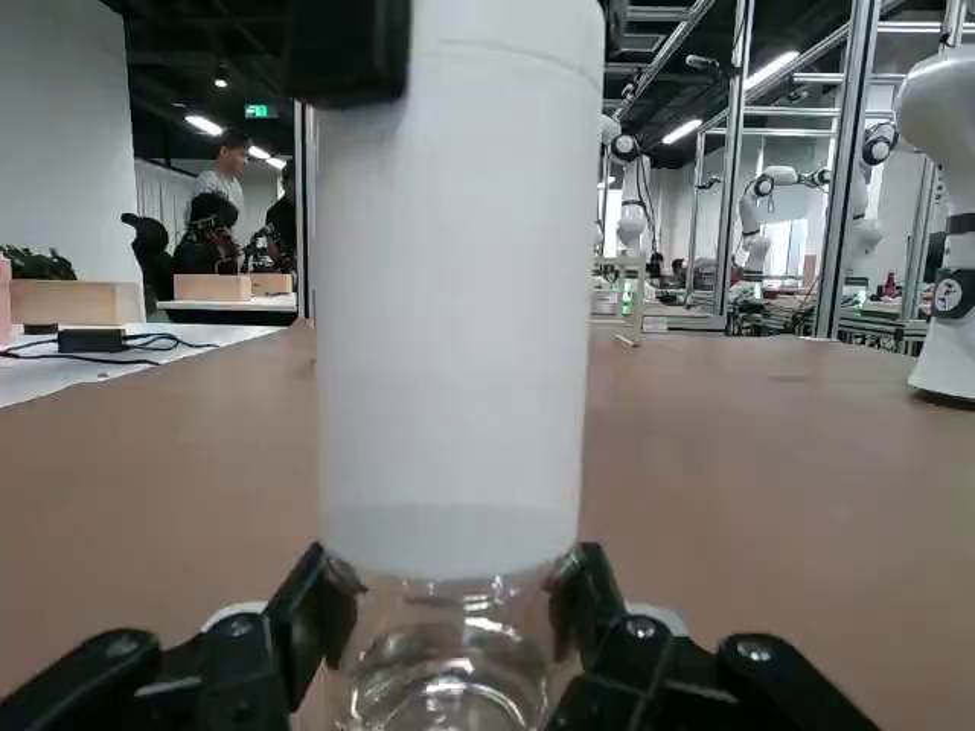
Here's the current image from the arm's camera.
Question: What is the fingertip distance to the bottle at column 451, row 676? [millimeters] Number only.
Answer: 40

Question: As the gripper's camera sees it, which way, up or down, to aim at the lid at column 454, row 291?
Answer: up

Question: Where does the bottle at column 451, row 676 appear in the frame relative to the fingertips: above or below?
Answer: below

